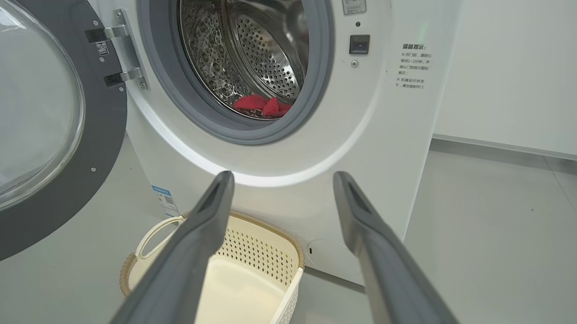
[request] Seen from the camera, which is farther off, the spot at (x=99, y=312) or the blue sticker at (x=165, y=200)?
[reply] the blue sticker at (x=165, y=200)
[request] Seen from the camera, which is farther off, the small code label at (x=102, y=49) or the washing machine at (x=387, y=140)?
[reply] the small code label
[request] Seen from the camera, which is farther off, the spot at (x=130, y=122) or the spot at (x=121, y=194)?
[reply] the spot at (x=121, y=194)
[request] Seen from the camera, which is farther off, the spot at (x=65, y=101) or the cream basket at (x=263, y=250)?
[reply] the cream basket at (x=263, y=250)
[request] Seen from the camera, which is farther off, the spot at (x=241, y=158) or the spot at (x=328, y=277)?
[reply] the spot at (x=328, y=277)
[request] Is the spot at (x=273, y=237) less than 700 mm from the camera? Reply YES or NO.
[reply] YES
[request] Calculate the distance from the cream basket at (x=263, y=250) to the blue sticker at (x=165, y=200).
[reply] 290 mm
